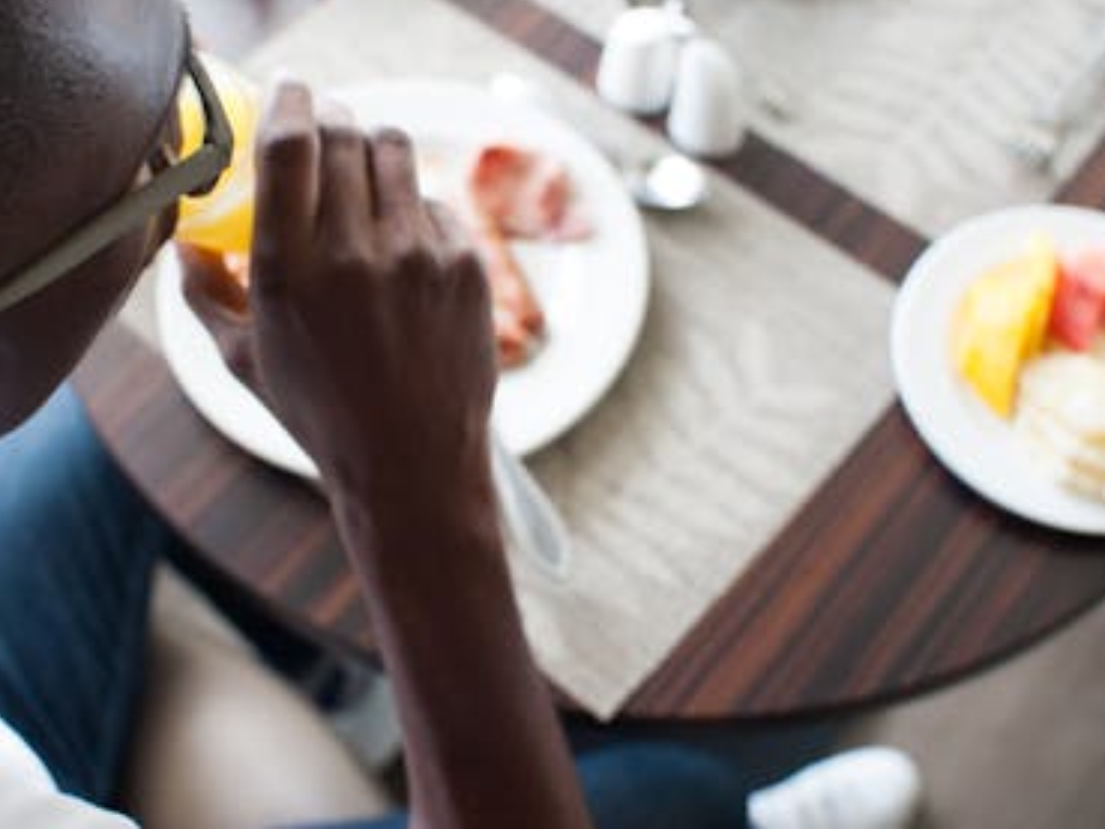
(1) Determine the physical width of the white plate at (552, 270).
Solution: 259 mm.
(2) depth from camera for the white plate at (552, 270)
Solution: 1156 mm.
